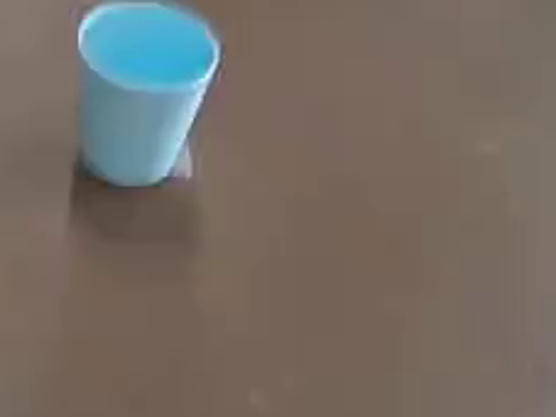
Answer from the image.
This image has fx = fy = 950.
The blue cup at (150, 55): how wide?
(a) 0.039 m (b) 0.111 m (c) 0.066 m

c

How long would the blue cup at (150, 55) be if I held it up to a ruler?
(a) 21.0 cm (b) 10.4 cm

b

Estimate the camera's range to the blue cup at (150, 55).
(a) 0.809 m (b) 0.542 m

b

